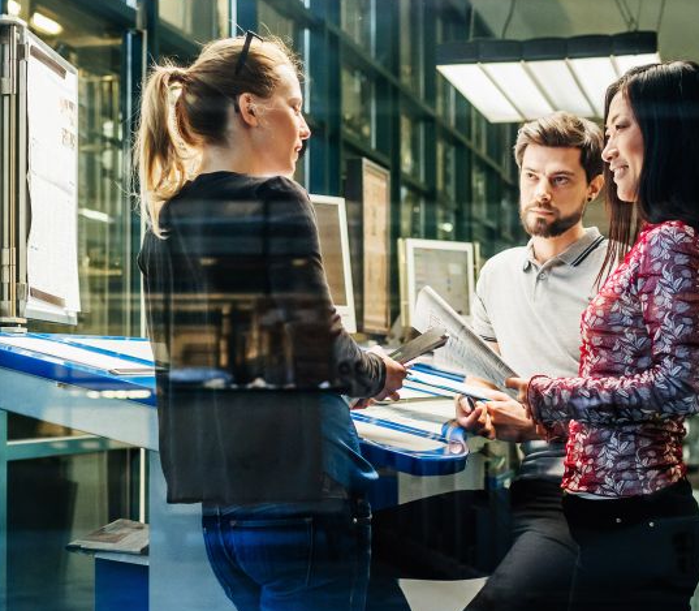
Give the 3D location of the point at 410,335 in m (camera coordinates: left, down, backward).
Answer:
(-0.11, 0.05, -2.08)

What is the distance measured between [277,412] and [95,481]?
1505mm

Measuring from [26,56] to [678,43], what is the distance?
4.95 ft

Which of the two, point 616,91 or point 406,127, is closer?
point 616,91

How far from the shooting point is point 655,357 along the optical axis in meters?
1.78

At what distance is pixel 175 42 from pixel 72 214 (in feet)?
2.64

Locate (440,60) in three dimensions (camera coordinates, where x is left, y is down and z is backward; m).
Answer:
(-0.18, -0.47, -2.30)

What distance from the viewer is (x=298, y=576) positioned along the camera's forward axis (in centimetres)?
186

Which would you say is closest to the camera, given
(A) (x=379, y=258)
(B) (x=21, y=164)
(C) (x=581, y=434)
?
(C) (x=581, y=434)

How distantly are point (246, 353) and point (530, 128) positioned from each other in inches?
24.8

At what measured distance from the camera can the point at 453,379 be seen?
1.99 meters

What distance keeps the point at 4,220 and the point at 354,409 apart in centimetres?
117

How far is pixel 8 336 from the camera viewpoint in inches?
89.7

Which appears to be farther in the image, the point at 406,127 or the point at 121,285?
the point at 121,285

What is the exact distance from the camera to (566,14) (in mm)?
2237

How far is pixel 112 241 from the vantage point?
321 cm

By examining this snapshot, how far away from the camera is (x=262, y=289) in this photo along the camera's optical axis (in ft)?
6.42

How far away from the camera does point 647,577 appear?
1984 mm

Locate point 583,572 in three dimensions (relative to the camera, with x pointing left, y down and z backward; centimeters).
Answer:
(-40, 45, -200)

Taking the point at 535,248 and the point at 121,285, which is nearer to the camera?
the point at 535,248

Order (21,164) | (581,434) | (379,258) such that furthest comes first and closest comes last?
1. (21,164)
2. (379,258)
3. (581,434)

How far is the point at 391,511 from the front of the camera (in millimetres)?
2116

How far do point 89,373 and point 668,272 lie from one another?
1.03m
